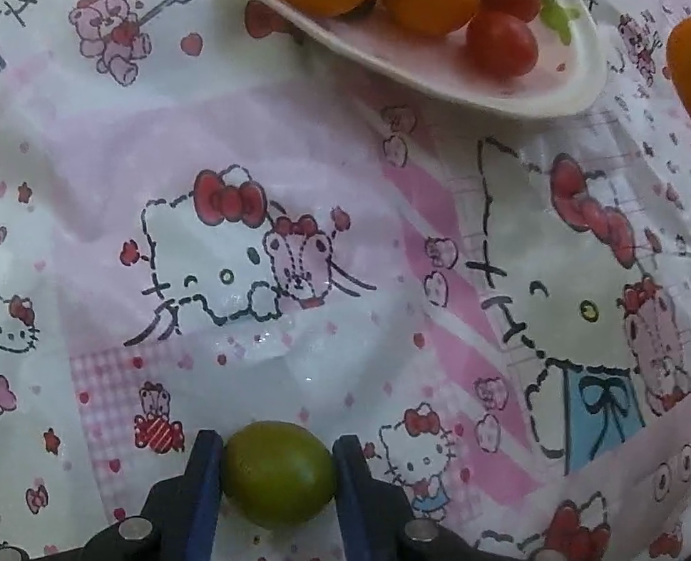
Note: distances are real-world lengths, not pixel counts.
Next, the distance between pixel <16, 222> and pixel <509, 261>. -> about 7.1 in
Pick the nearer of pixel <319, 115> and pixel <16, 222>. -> pixel <16, 222>
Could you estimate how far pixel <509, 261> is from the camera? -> about 6.7 in
